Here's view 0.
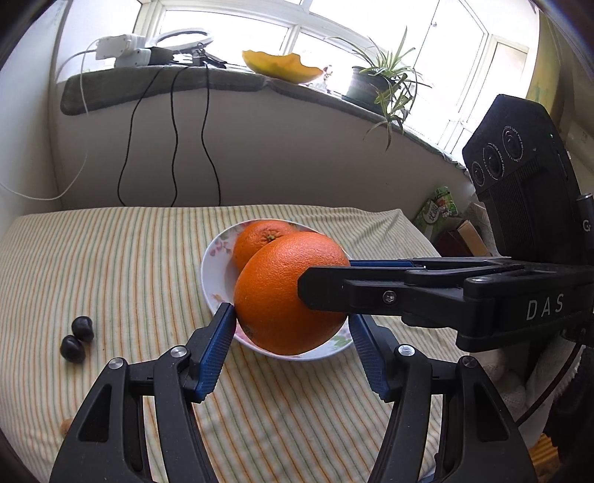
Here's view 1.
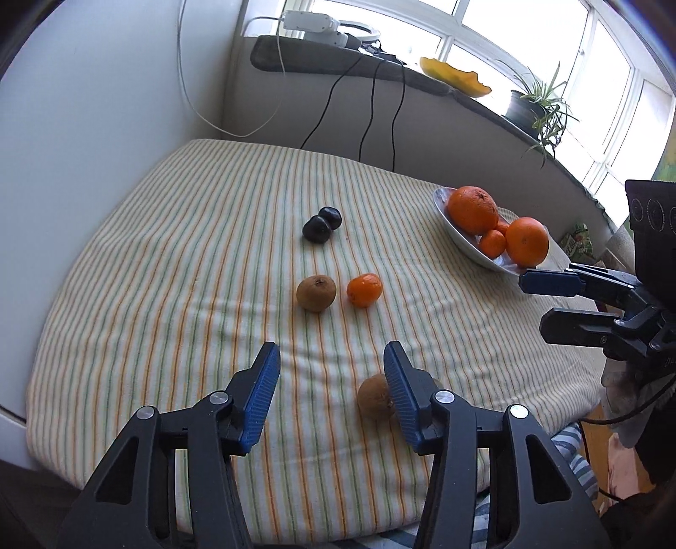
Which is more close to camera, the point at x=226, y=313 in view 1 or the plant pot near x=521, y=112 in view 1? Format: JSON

{"value": "point at x=226, y=313 in view 1"}

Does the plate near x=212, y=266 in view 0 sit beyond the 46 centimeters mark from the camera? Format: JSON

{"value": false}

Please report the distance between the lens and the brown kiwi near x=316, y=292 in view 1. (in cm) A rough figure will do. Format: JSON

{"value_cm": 17}

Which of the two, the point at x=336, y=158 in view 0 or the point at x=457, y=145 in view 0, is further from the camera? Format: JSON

{"value": "point at x=457, y=145 in view 0"}

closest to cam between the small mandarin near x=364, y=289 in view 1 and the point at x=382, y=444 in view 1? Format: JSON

{"value": "point at x=382, y=444 in view 1"}

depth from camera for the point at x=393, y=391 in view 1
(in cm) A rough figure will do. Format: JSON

{"value_cm": 9}

